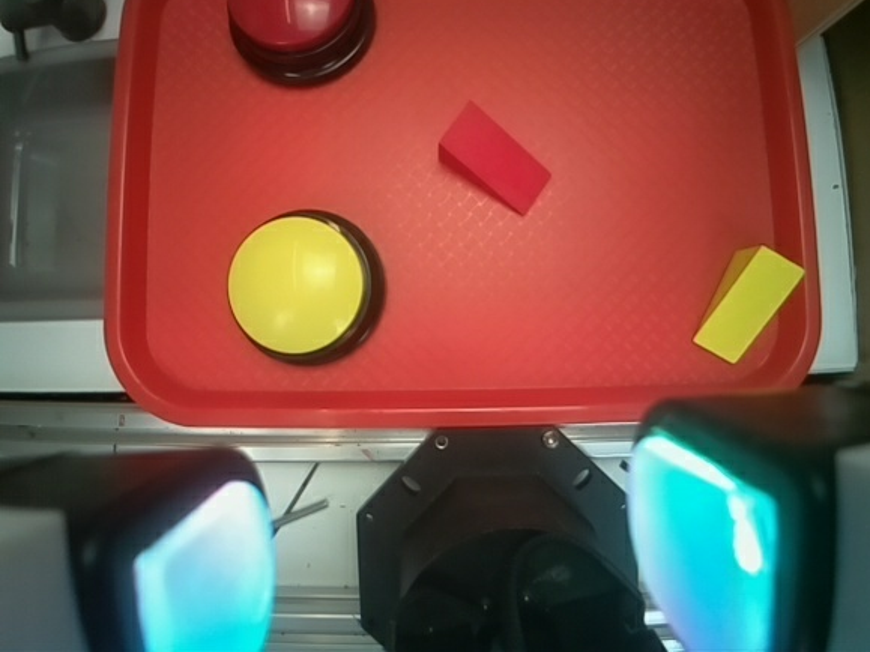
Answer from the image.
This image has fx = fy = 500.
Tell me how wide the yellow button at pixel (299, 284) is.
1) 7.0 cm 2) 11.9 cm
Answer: 1
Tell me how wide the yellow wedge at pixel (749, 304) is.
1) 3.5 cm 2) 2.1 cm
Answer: 1
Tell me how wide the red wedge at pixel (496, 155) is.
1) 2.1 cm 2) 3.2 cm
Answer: 2
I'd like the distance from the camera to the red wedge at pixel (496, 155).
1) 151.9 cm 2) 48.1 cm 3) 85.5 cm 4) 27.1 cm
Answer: 4
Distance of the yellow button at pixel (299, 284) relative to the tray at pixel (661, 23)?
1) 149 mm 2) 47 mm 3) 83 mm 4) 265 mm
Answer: 4
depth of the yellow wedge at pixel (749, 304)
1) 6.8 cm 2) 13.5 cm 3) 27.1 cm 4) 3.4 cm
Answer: 3
